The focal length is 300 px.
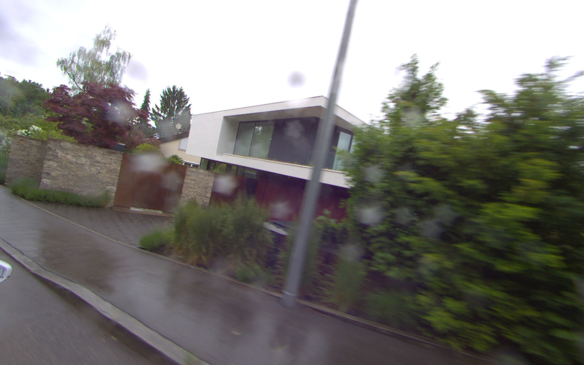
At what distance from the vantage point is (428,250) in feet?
11.1

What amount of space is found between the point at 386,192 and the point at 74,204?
10813 millimetres

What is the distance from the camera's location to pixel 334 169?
10.1m

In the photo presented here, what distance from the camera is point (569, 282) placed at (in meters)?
2.46

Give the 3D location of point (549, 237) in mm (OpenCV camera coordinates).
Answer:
(2459, 433, 2881)

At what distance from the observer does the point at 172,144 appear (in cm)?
3790

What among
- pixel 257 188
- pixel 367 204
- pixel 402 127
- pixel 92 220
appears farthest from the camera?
pixel 257 188

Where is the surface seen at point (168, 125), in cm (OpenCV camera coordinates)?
(-2251, -1139, 5423)

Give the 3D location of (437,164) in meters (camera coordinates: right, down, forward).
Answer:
(1.61, -0.29, 3.36)

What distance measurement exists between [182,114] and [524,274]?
58349mm

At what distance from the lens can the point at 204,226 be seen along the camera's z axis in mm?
4899

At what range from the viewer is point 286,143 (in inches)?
662

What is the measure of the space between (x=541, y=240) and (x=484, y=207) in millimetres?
527

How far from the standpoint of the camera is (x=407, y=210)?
11.7 feet

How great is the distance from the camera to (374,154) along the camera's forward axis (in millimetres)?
4433

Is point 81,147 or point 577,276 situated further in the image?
point 81,147

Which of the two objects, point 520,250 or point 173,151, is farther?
point 173,151

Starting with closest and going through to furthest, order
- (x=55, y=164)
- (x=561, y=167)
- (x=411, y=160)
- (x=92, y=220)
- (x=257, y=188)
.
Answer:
(x=561, y=167), (x=411, y=160), (x=92, y=220), (x=55, y=164), (x=257, y=188)

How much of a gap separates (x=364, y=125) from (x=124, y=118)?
33.6ft

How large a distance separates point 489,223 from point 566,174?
0.86 meters

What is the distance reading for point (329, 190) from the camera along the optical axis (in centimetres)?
1051

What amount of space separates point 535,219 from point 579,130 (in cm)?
103

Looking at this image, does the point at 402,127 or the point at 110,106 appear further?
the point at 110,106
